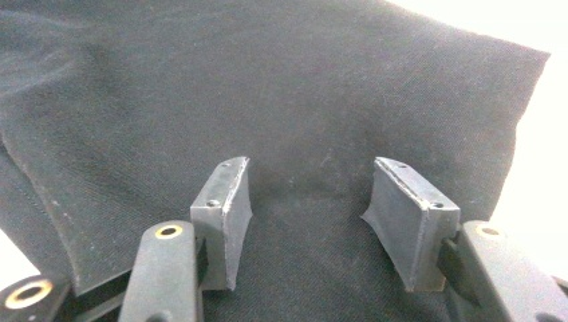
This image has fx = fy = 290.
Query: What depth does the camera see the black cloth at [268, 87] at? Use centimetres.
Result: 18.3 centimetres
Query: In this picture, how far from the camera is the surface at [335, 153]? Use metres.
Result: 0.157 metres
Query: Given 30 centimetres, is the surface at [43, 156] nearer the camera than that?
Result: Yep
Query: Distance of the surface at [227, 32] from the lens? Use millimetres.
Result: 208 millimetres
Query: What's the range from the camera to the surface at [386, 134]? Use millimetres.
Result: 163 millimetres
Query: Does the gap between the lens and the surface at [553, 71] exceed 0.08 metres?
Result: Yep
